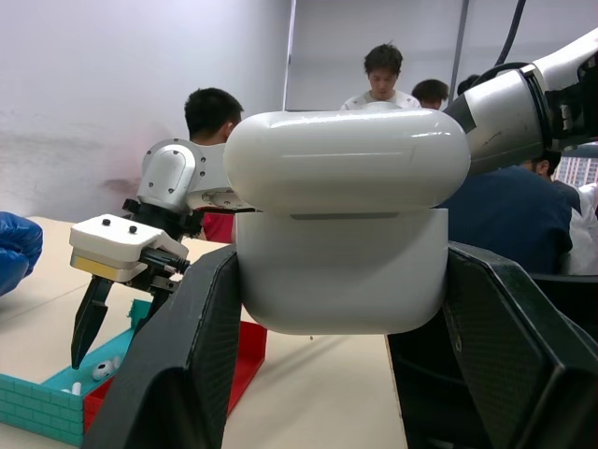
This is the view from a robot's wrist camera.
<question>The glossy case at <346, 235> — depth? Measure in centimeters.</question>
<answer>around 8.3 centimeters</answer>
